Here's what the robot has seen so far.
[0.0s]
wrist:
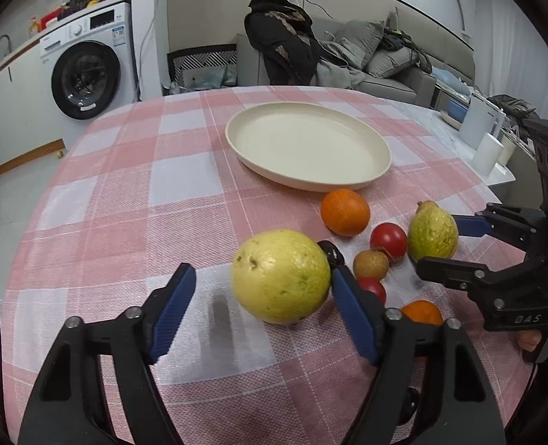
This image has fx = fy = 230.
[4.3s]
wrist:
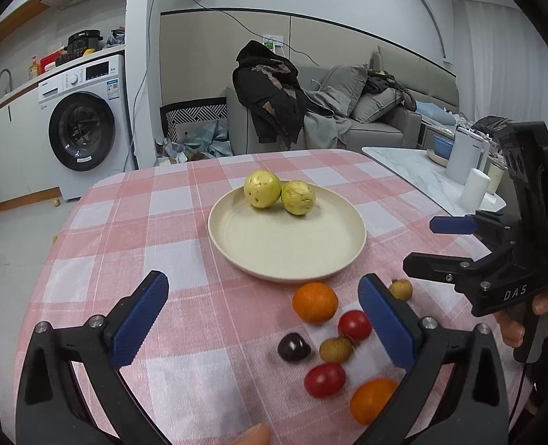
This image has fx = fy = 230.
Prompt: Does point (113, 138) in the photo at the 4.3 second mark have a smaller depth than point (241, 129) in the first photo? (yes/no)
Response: no

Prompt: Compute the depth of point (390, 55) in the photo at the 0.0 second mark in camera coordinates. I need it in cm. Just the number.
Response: 117.3

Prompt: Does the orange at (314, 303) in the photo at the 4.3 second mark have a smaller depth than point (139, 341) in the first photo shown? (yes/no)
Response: no

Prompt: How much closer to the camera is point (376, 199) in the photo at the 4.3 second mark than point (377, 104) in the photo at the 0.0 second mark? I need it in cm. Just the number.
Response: 7.1

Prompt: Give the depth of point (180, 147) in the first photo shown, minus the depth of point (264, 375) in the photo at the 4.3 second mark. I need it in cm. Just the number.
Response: 10.1

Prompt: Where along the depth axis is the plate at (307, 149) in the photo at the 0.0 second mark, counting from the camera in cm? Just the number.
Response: 26.2

